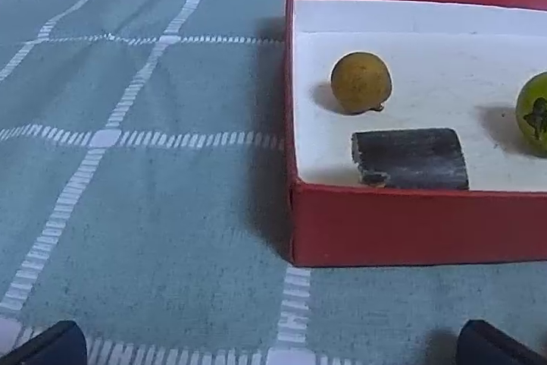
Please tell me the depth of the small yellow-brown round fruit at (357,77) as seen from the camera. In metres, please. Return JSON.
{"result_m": 0.231}
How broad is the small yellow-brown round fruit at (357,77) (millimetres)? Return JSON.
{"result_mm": 25}
